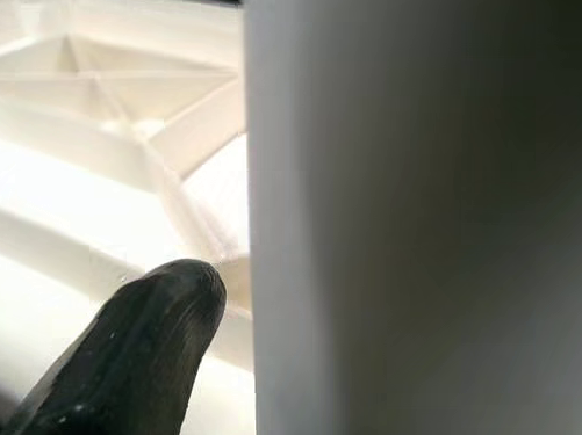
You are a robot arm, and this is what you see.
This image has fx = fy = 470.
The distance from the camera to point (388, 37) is 0.07 m.
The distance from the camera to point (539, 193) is 0.06 m.
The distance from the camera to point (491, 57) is 0.06 m.
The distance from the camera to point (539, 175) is 0.06 m.
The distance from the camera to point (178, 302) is 0.07 m.
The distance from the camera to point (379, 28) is 0.07 m.
